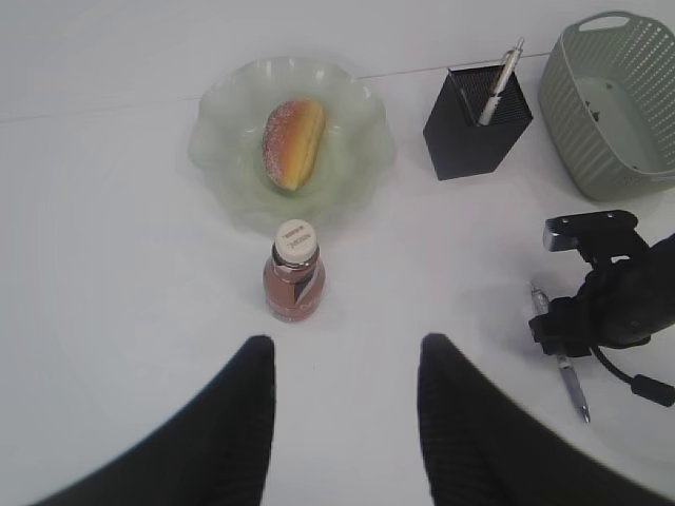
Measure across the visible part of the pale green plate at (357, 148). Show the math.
Actual size ~ 21.1 cm
Edge pixels: (217, 196), (368, 89)
Apparent size = sqrt((368 - 217)**2 + (196 - 89)**2) = 185 px
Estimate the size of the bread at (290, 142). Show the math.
Actual size ~ 10.5 cm
Edge pixels: (279, 186), (303, 98)
Apparent size = sqrt((303 - 279)**2 + (186 - 98)**2) = 91 px
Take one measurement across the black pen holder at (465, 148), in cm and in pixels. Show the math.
Actual size ~ 12.4 cm
Edge pixels: (424, 128), (529, 112)
Apparent size = sqrt((529 - 424)**2 + (128 - 112)**2) = 106 px
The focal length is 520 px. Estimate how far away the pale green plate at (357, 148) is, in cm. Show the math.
Distance from the camera = focal length * actual size / apparent size = 520 * 21.1 / 185 = 59.3 cm
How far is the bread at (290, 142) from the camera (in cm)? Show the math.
Distance from the camera = focal length * actual size / apparent size = 520 * 10.5 / 91 = 60.0 cm
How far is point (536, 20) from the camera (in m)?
0.730
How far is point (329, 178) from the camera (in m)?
0.597
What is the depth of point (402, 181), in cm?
60.9
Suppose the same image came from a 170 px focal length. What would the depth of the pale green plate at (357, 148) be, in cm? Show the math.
Distance from the camera = focal length * actual size / apparent size = 170 * 21.1 / 185 = 19.4 cm
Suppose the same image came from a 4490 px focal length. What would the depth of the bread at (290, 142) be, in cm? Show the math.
Distance from the camera = focal length * actual size / apparent size = 4490 * 10.5 / 91 = 518.1 cm
